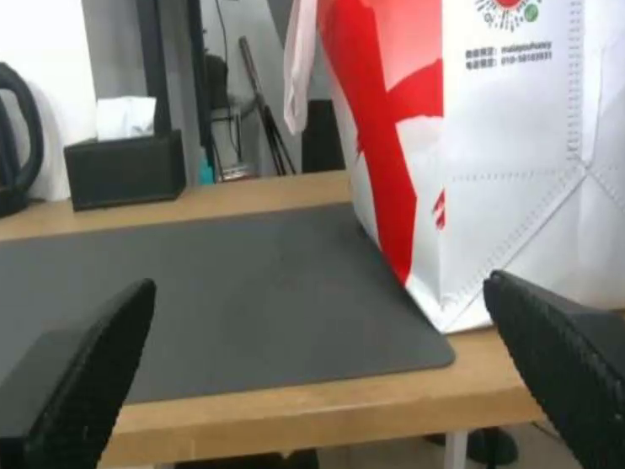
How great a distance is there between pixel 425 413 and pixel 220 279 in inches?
9.88

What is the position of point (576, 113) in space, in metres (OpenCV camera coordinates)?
(0.176, -0.061, 0.288)

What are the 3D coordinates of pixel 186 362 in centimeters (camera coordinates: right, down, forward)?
(-9.7, 7.4, 31.0)

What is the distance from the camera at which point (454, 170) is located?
30.0 cm

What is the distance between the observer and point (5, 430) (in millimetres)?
63

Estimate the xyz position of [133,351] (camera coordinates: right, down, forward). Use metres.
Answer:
(-0.046, 0.022, 0.102)

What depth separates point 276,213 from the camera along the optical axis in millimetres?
647

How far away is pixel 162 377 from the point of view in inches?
11.59

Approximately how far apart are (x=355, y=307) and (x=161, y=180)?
52.9 centimetres

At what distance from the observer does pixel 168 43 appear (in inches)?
42.03

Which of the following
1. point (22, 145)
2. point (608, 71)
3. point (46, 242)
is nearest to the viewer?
point (608, 71)

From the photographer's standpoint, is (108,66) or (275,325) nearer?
(275,325)

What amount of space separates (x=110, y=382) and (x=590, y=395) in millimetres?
100

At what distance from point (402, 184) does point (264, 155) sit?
261.6 centimetres

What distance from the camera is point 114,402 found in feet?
0.299

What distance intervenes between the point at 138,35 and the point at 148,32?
0.141 meters

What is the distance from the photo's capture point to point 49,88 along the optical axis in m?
0.819

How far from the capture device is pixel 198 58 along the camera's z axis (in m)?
1.340

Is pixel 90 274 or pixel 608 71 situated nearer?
pixel 608 71

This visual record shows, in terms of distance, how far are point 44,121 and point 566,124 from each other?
0.922m

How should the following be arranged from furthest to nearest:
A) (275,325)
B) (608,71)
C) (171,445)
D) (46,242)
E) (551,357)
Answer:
1. (46,242)
2. (275,325)
3. (608,71)
4. (171,445)
5. (551,357)

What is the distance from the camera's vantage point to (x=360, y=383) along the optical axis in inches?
10.95

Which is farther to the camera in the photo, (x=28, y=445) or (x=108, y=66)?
(x=108, y=66)
